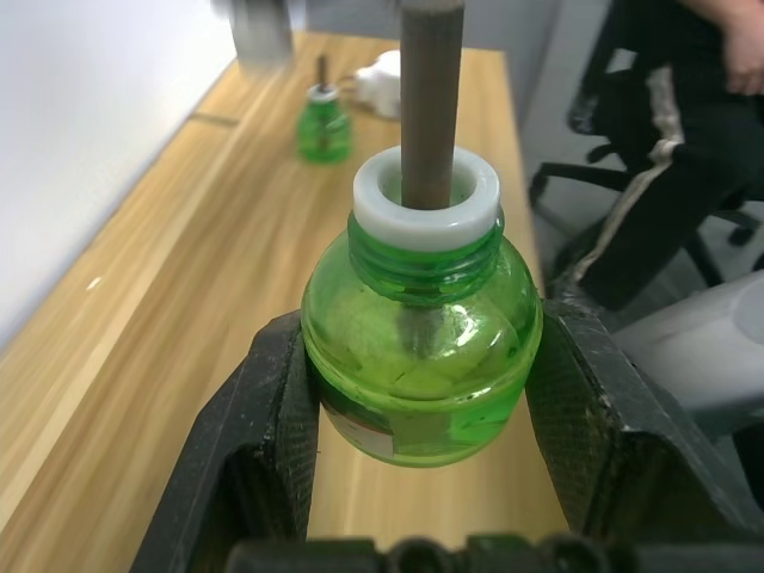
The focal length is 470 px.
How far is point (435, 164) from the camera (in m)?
0.064
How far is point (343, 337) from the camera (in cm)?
7.2
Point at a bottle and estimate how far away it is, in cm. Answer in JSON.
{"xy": [423, 305], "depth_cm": 6.9}
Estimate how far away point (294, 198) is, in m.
0.349
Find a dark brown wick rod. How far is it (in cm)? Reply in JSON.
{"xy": [433, 23], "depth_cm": 5.4}
